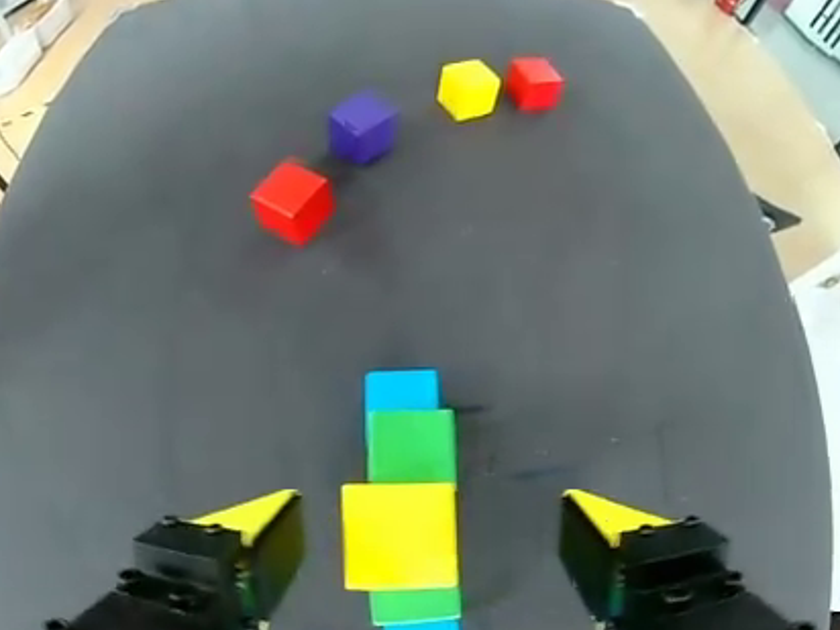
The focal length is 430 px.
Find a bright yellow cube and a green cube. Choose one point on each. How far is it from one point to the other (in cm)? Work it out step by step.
Bright yellow cube: pixel (400, 527), depth ≈ 10.8 cm
Green cube: pixel (408, 441), depth ≈ 14.5 cm
Difference across the image ≈ 1.6 cm
Depth difference = 14.5 - 10.8 = 3.7 cm
Distance = √(difference across the image² + depth difference²) = √(1.6² + 3.7²) = 4.0 cm
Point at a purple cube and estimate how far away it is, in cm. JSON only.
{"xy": [363, 123], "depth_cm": 22.6}
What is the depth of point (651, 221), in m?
0.27
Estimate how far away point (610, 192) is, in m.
0.27
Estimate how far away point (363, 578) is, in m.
0.10
